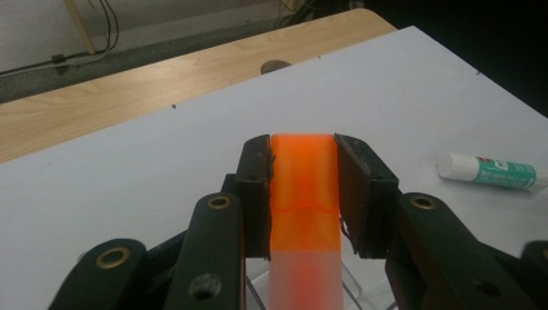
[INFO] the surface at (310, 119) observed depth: 0.312 m
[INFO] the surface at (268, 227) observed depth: 0.080 m
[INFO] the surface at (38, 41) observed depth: 1.354 m
